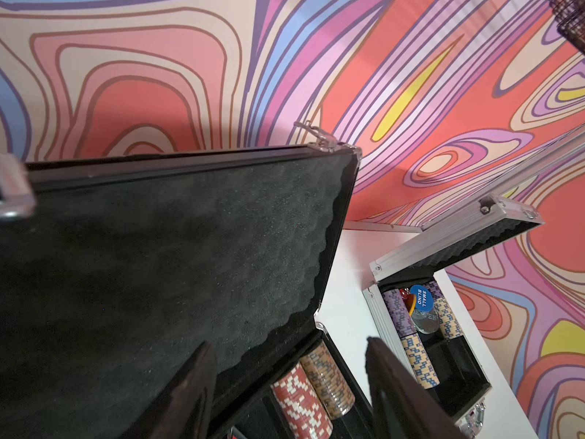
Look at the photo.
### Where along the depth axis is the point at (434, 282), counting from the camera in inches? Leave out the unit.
20.2

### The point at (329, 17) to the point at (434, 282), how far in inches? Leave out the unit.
19.1

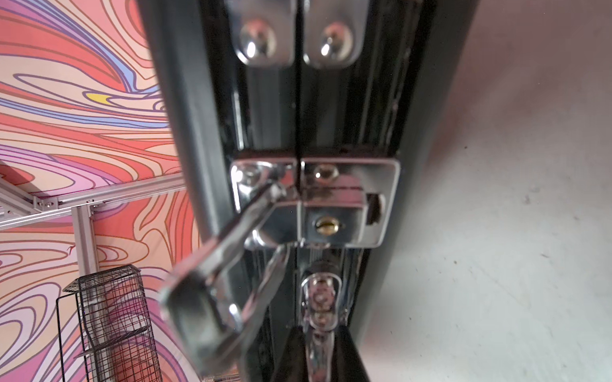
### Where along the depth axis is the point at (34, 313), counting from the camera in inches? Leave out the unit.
22.7

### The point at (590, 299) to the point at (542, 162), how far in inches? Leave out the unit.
2.0

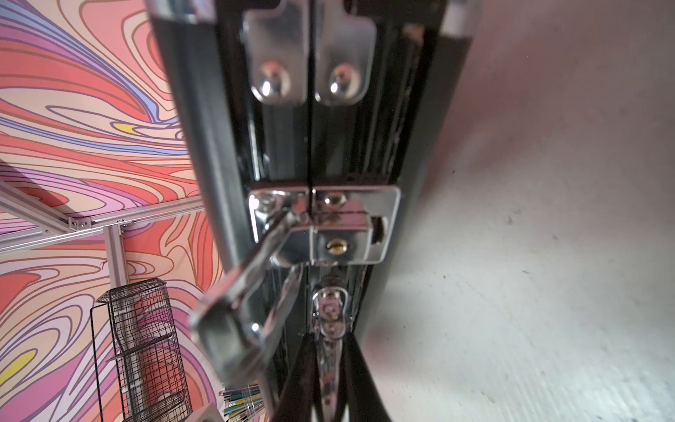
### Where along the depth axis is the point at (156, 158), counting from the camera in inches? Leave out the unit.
21.0

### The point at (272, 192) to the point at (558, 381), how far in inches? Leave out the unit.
5.7

